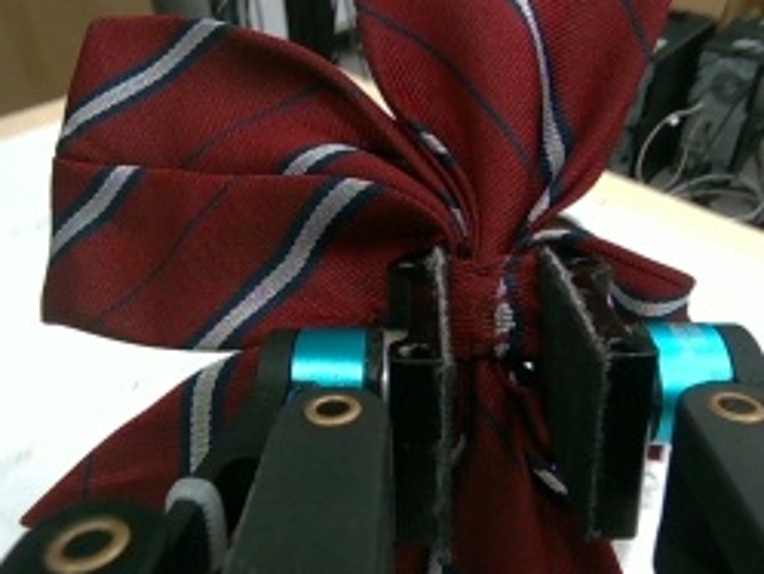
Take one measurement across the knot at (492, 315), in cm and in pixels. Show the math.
Actual size ~ 1.6 cm
Edges: (492, 259), (492, 357)
Size in the image = 357 - 259 = 98 px
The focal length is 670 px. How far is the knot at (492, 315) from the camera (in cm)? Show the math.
Distance from the camera = focal length * actual size / size in the image = 670 * 1.6 / 98 = 10.9 cm
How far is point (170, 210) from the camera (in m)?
0.12
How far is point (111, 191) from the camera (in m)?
0.12
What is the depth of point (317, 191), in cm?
11.0
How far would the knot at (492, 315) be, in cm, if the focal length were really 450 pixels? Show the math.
Distance from the camera = focal length * actual size / size in the image = 450 * 1.6 / 98 = 7.3 cm
